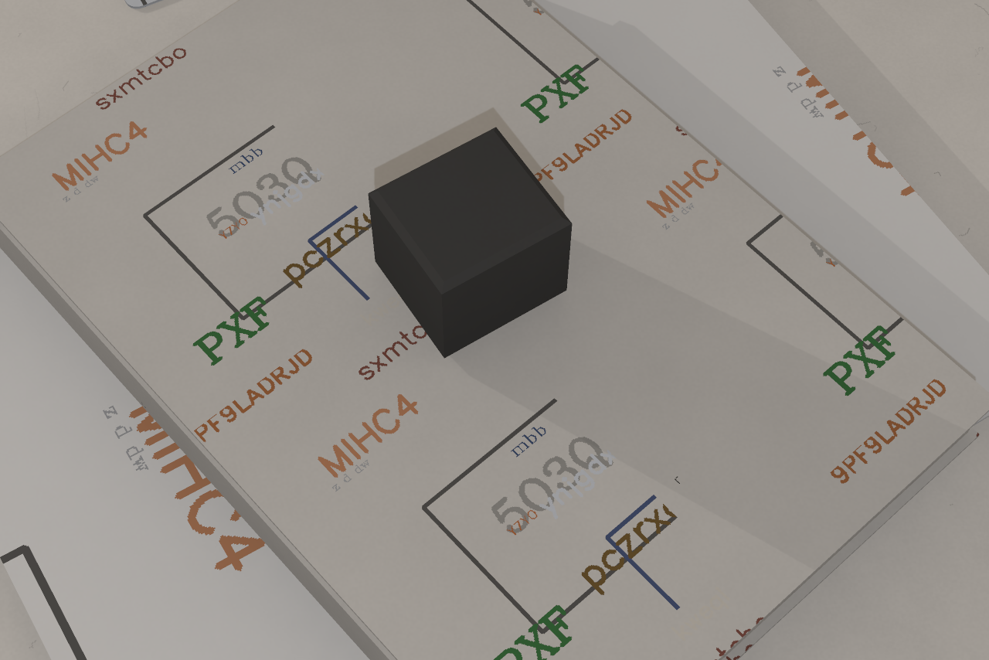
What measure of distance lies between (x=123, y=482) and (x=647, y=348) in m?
0.113

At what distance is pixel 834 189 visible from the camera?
0.399 meters

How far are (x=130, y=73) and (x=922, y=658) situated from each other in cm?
21.6

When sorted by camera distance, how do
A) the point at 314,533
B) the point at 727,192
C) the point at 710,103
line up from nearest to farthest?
the point at 314,533 < the point at 727,192 < the point at 710,103

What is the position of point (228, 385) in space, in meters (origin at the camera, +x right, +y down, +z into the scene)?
(-0.055, 0.011, 0.354)

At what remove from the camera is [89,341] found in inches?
14.67

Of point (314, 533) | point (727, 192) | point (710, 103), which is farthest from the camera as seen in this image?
point (710, 103)

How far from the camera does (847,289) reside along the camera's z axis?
0.366 m

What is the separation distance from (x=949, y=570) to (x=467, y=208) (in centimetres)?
12.8

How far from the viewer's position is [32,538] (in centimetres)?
35.5

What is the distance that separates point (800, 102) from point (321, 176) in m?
0.117

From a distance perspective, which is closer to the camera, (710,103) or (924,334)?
(924,334)

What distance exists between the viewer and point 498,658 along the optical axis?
32.6cm

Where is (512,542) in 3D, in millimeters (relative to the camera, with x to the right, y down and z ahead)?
(4, 42, 337)

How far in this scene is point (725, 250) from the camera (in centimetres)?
37.1

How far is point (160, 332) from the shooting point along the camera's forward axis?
36.0cm

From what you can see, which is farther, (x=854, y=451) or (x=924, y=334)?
(x=924, y=334)

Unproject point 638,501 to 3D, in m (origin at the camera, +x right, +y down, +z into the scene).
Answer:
(0.029, 0.034, 0.342)

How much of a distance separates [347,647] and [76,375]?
0.284 feet

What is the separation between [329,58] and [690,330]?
0.349 feet

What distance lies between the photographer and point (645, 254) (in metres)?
0.370

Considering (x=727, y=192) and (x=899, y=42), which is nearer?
(x=727, y=192)

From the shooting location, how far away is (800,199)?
0.397 meters
